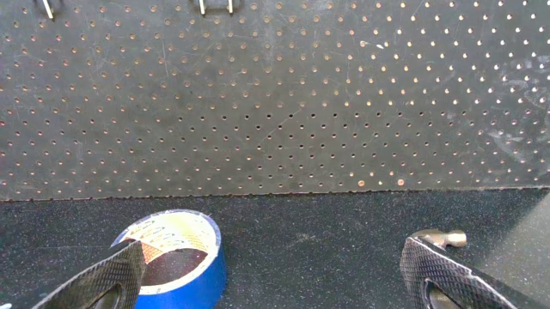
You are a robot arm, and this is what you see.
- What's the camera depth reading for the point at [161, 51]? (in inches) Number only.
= 12.0
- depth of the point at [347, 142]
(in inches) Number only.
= 14.0
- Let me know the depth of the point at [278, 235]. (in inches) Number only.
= 12.6
